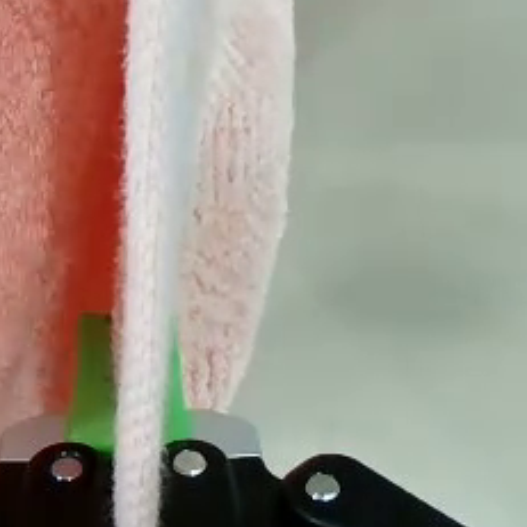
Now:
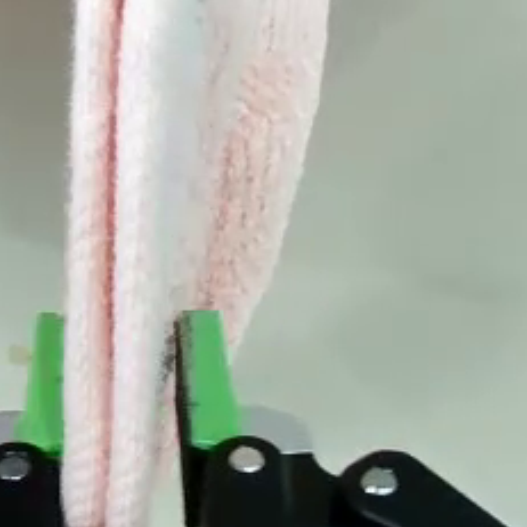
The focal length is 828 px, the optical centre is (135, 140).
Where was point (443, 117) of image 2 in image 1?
[368, 97]
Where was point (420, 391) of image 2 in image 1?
[350, 378]
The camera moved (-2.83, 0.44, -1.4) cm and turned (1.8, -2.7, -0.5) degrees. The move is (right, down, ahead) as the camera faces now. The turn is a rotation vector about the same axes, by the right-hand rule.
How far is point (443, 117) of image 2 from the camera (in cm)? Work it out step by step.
Match in image 1: (368, 97)
Lens distortion: too large to triangulate
Estimated depth ≈ 47.9 cm
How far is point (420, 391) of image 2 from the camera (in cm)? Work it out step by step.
Match in image 1: (350, 378)
Lens distortion: too large to triangulate
Estimated depth ≈ 51.6 cm
